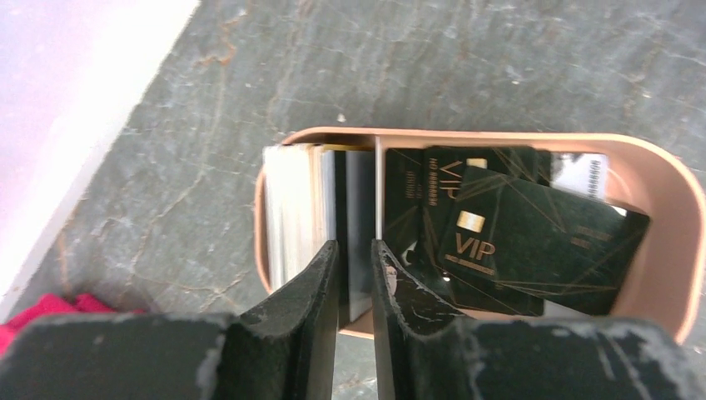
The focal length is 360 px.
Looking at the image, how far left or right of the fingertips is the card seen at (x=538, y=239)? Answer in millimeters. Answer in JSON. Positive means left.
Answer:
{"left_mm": -91}
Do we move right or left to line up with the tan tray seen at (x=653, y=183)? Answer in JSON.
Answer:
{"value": "right"}
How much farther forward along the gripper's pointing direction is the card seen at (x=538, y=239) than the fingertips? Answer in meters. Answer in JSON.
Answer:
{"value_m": 0.017}
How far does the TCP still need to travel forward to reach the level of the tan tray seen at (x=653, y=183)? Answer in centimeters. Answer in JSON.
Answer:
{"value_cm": 2.1}
